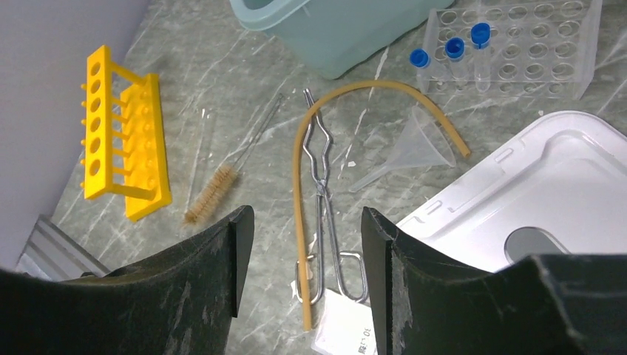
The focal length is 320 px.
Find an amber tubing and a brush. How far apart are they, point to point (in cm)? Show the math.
Amber tubing: at (364, 84), depth ≈ 36.0 cm
Brush: at (199, 214), depth ≈ 39.0 cm
Offset in the image plane ≈ 24.7 cm
Depth offset = 39.0 - 36.0 = 3.0 cm
Straight-line distance = √(offset in the image plane² + depth offset²) = √(24.7² + 3.0²) = 24.9 cm
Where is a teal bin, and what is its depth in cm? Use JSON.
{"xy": [333, 31], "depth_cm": 29.4}
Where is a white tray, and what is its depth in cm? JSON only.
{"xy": [547, 184], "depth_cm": 25.2}
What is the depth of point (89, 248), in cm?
50.2
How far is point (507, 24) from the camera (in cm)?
30.9
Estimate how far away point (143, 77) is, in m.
0.527
